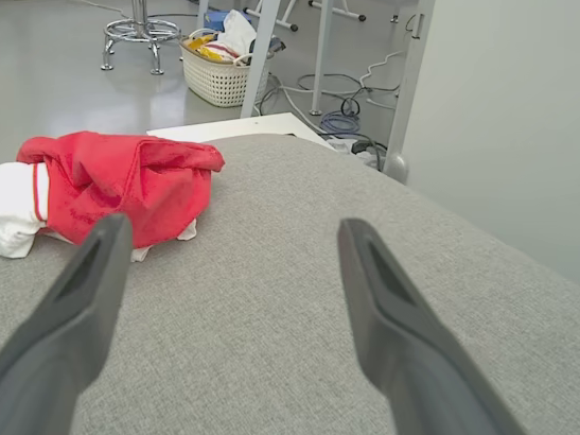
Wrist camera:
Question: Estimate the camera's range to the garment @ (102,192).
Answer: 345mm

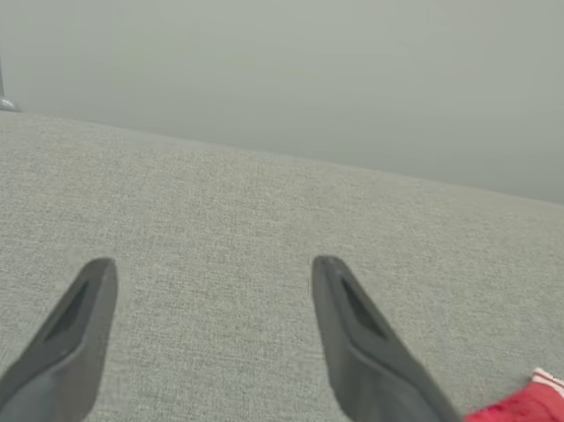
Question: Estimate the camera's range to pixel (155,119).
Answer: 669mm

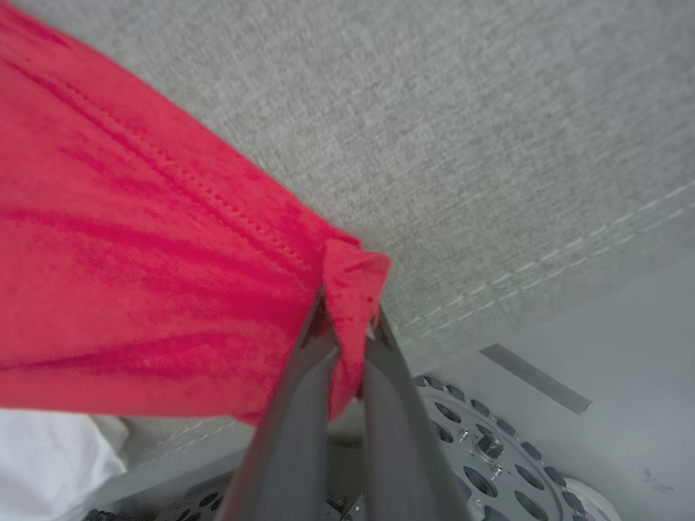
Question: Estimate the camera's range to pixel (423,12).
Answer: 84mm

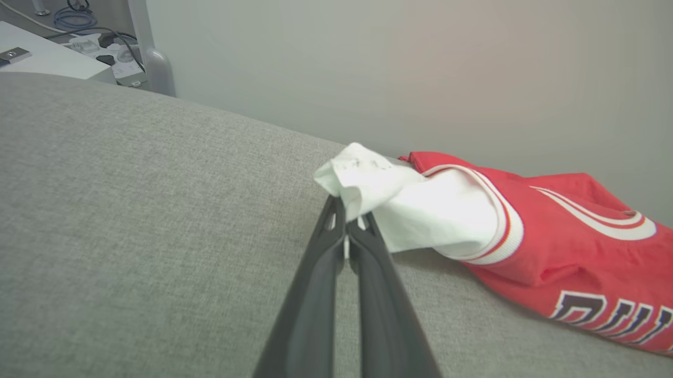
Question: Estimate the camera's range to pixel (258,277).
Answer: 123mm

